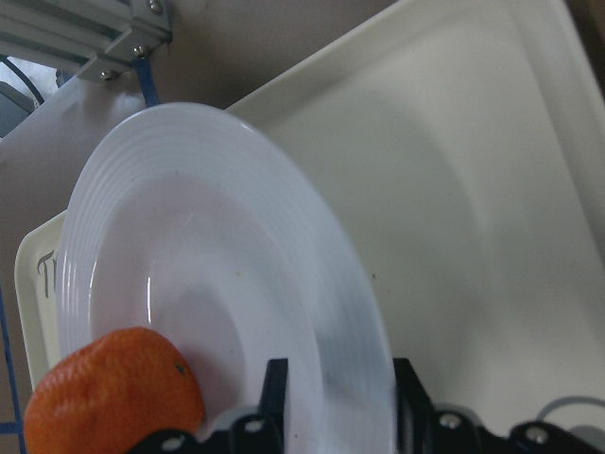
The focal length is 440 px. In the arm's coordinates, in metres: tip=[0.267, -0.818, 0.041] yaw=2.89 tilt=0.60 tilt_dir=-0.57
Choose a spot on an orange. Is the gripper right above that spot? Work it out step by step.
Orange: pixel (114, 392)
Where the gripper would land: (336, 385)
Gap right in the image ≈ -0.091 m
Gap up in the image ≈ -0.008 m
Image right, in the arm's axes = (cos(yaw), sin(yaw)) = (cos(2.89), sin(2.89)) = (-0.969, 0.249)
Image up, in the arm's axes = (-sin(yaw), cos(yaw)) = (-0.249, -0.969)
Move = gap right * image right + gap up * image up = -0.091 * (-0.969, 0.249) + (-0.008) * (-0.249, -0.969) = (0.090, -0.015) m
New position = tip + move = (0.267, -0.818) + (0.090, -0.015) = (0.357, -0.833) m
Length of the move = sqrt(0.090^2 + (-0.015)^2) = 0.091 m
Lined up (within 0.02 m)? 0.091 >= 0.02, so no
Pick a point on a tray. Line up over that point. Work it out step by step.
Tray: pixel (473, 189)
Where the gripper would land: (336, 385)
Gap right in the image ≈ 0.044 m
Gap up in the image ≈ 0.071 m
Image right, in the arm's axes = (cos(yaw), sin(yaw)) = (cos(2.89), sin(2.89)) = (-0.969, 0.249)
Image up, in the arm's axes = (-sin(yaw), cos(yaw)) = (-0.249, -0.969)
Move = gap right * image right + gap up * image up = 0.044 * (-0.969, 0.249) + 0.071 * (-0.249, -0.969) = (-0.060, -0.058) m
New position = tip + move = (0.267, -0.818) + (-0.060, -0.058) = (0.207, -0.876) m
Length of the move = sqrt((-0.060)^2 + (-0.058)^2) = 0.083 m
Already lined up (within 0.02 m)? 0.083 >= 0.02, so no
